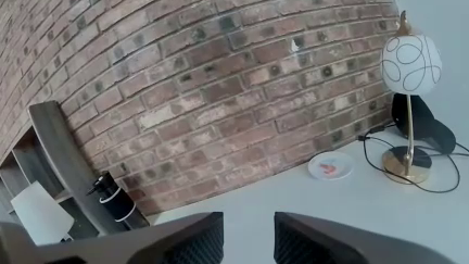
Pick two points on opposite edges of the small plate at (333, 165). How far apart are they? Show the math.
Physical size ≈ 14.8 cm
Opposite edges: (308, 166), (353, 166)
Apparent size = 353 − 308 = 45 px
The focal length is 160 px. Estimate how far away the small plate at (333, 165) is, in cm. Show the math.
Depth = focal length × physical size / apparent size = 160 × 14.8 / 45 = 52.6 cm
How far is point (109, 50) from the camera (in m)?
0.389
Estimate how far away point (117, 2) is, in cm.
34.6
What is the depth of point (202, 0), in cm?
38.8
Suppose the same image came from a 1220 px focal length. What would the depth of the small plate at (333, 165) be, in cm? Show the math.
Depth = focal length × physical size / apparent size = 1220 × 14.8 / 45 = 401.2 cm
